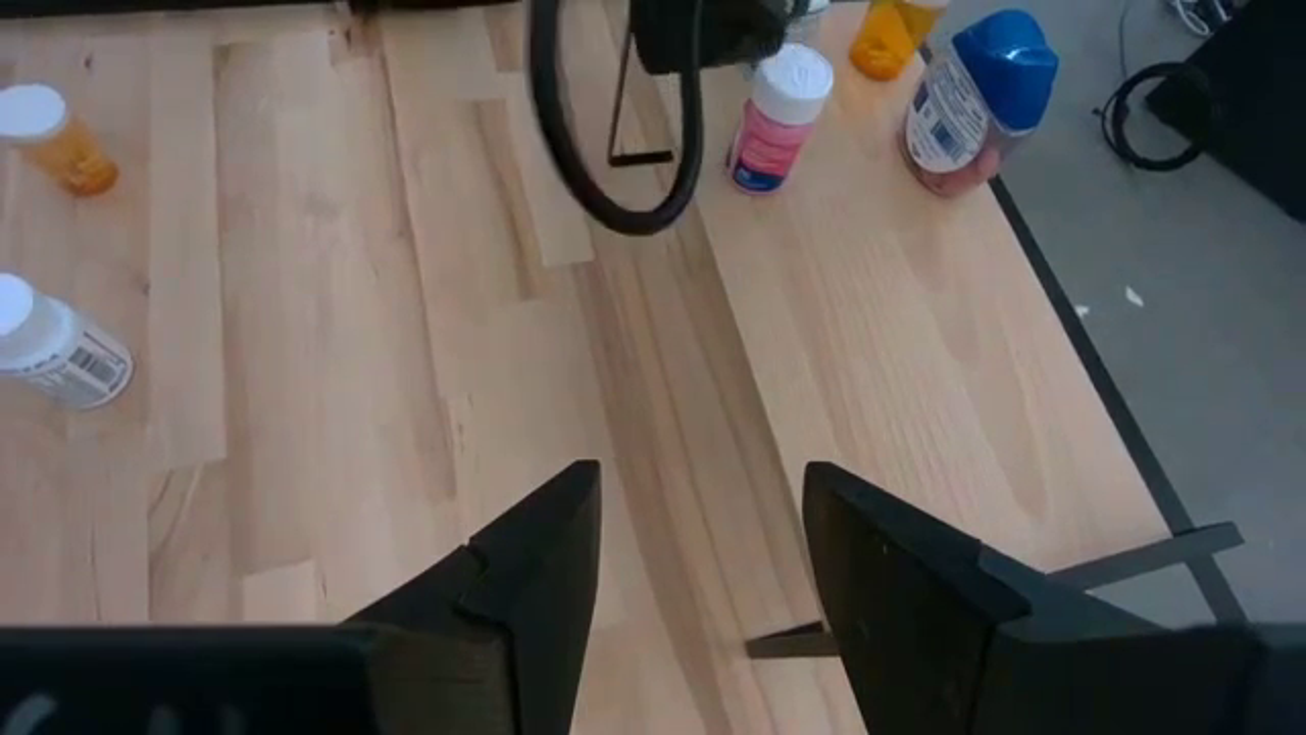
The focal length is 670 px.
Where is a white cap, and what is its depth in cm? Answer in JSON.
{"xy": [796, 74], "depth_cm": 32.9}
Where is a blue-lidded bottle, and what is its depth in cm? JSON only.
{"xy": [982, 94], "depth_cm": 35.2}
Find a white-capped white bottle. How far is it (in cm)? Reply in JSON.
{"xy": [62, 354], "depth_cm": 37.9}
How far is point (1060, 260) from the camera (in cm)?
165.3
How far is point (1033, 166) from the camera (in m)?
1.766
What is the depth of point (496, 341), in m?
0.488
